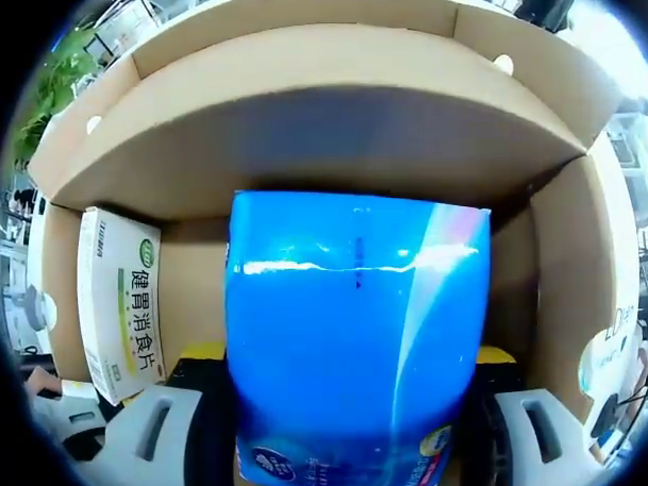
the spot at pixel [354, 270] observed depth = 0.066 m
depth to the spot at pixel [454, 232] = 0.065 m
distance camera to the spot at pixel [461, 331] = 0.061 m
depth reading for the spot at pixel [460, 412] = 0.057 m
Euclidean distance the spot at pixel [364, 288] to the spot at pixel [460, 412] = 0.067 m
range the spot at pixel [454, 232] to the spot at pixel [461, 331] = 0.034 m
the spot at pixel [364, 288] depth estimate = 0.065 m
